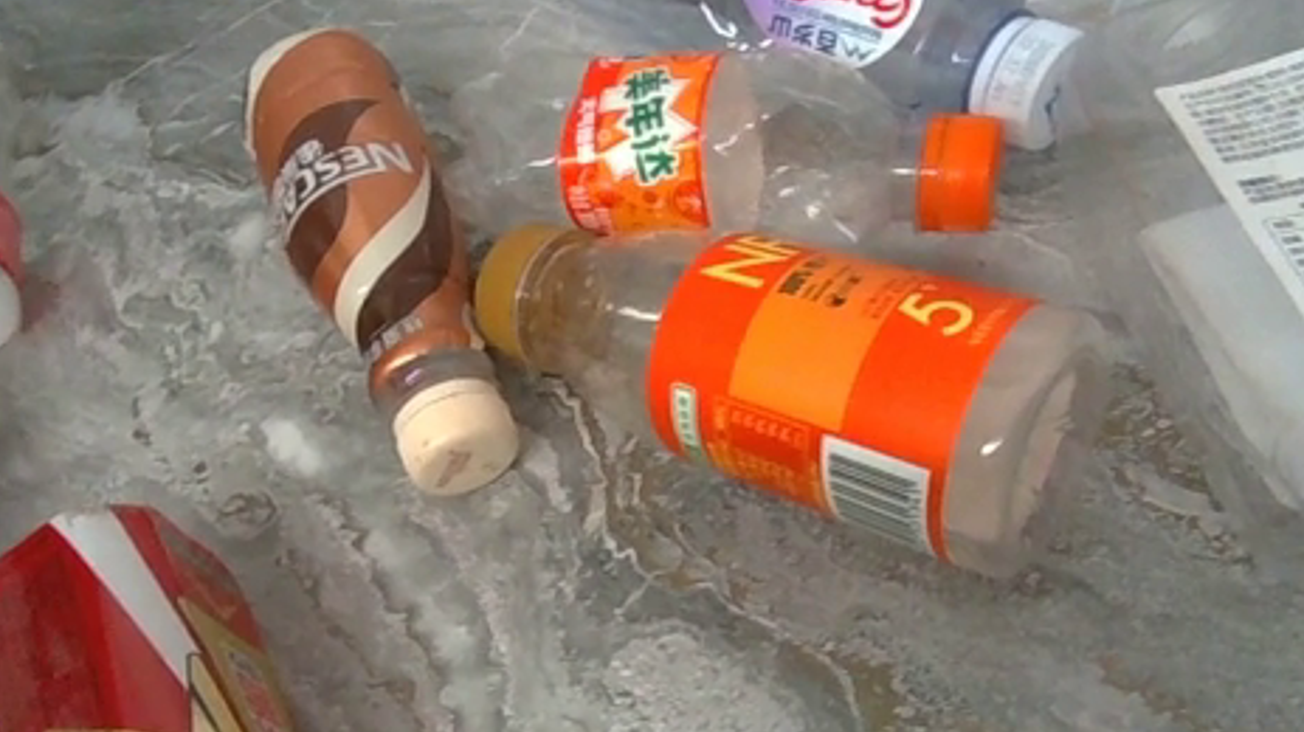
When adding a border on one side to centre the brown-labelled bottle at <336, 144>, which side is left without a border, left or right?
[A] left
[B] right
B
If a crop mistakenly cut the brown-labelled bottle at <336, 144> out of the photo, which half was removed, right or left?
[A] right
[B] left
B
